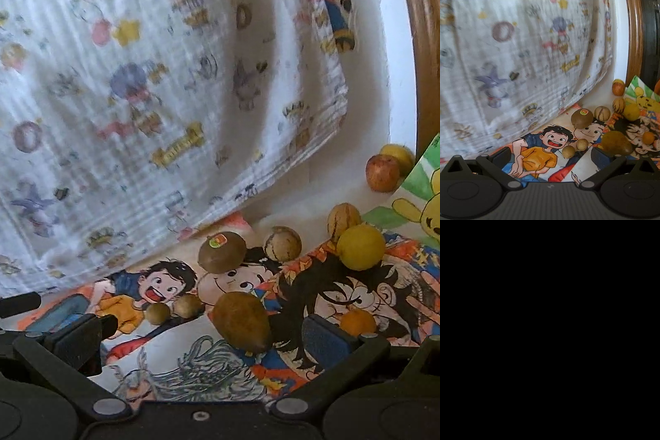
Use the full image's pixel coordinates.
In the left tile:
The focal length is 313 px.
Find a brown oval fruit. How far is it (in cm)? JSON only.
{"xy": [242, 321], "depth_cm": 28.7}
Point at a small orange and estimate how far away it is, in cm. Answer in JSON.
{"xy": [357, 322], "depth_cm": 26.7}
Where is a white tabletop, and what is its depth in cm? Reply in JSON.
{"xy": [294, 201], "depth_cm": 49.4}
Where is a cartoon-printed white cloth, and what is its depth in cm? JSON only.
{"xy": [73, 100], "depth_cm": 28.6}
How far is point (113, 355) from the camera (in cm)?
33.5
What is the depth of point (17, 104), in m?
0.266
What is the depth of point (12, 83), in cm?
25.3
